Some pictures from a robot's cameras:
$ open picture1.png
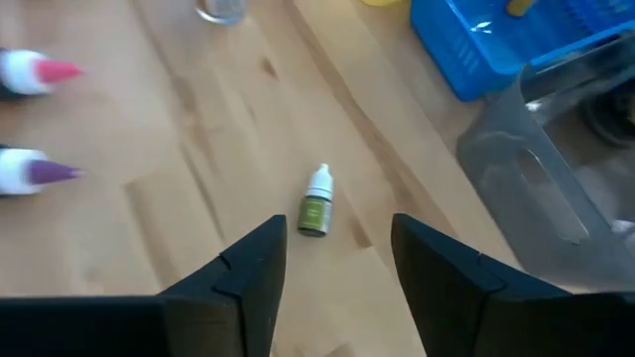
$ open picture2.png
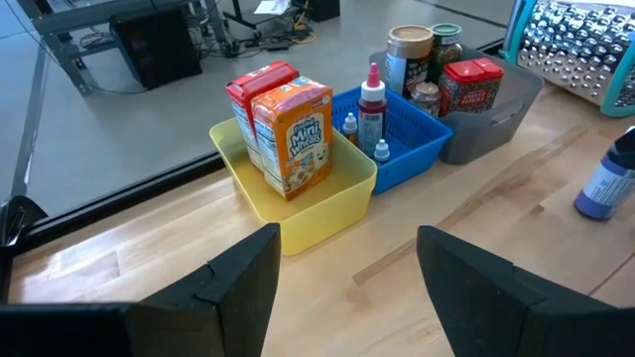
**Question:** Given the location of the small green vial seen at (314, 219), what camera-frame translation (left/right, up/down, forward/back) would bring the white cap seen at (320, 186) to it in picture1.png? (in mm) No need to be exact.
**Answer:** left: 4, down: 20, back: 9

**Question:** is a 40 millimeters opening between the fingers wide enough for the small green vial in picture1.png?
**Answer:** Yes.

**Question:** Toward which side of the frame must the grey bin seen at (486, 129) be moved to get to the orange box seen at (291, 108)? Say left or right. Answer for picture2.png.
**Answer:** left

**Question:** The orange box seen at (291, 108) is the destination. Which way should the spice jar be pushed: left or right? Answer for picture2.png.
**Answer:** left

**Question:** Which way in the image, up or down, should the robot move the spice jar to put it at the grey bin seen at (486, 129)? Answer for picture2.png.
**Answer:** down

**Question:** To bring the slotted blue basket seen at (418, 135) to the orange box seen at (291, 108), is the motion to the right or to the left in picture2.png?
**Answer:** left

